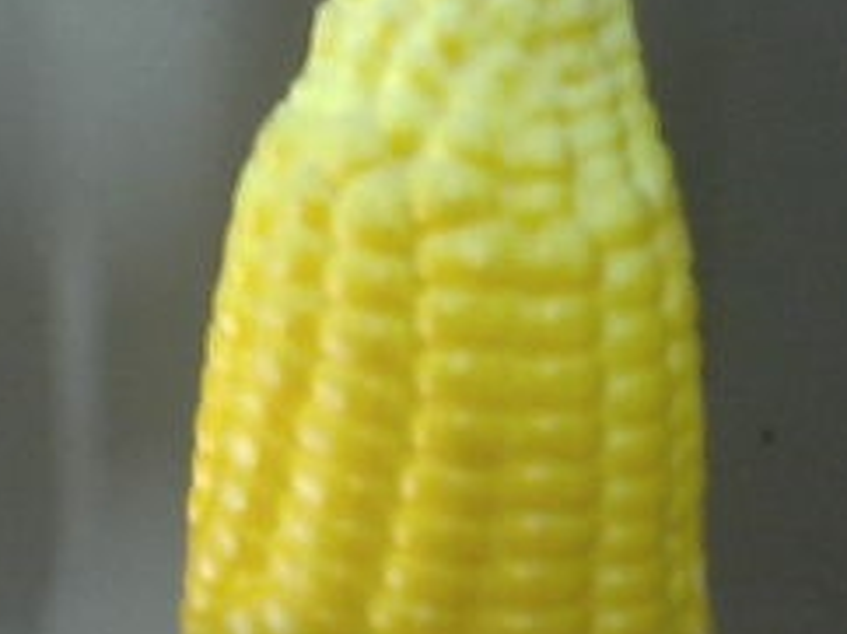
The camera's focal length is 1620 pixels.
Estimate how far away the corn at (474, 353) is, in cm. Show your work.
Actual size ≈ 3.8 cm
Edges: (207, 342), (700, 364)
Apparent size = √((700 - 207)² + (364 - 342)²) = 493 px
Depth = focal length · actual size / apparent size = 1620 · 3.8 / 493 = 12.5 cm
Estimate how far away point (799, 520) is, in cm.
16.7
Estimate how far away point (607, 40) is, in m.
0.122
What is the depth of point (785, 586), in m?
0.169
